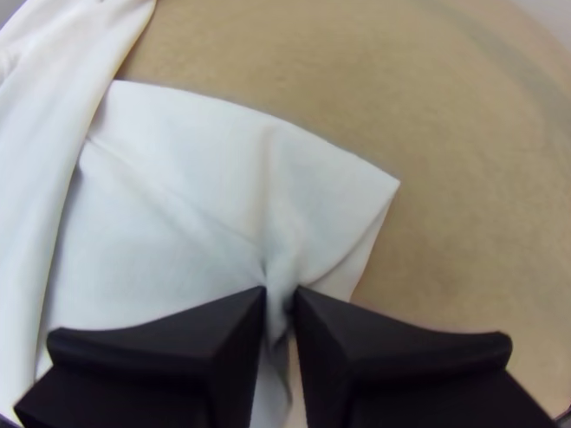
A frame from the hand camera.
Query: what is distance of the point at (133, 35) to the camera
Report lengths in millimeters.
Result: 163
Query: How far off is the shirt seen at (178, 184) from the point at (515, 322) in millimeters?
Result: 187
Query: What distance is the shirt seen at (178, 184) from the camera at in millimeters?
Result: 129
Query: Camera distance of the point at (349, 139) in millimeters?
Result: 145
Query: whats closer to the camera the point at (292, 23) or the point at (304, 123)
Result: point at (304, 123)
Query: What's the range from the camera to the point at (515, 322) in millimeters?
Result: 117
